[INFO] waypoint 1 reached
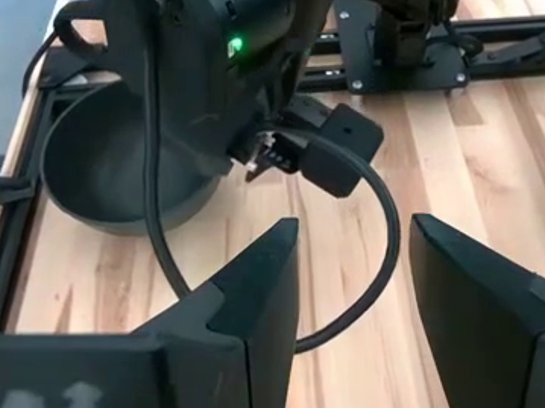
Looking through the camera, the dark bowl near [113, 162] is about 17.3 inches away.
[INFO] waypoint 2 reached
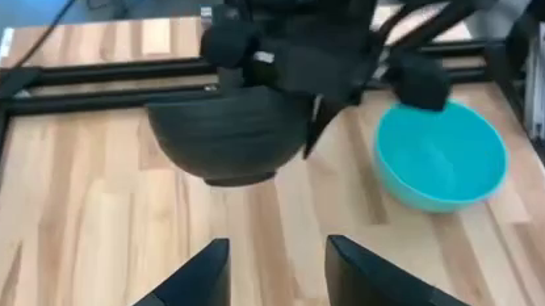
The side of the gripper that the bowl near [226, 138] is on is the left.
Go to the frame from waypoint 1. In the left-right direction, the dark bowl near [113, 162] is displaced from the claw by 7.3 inches left.
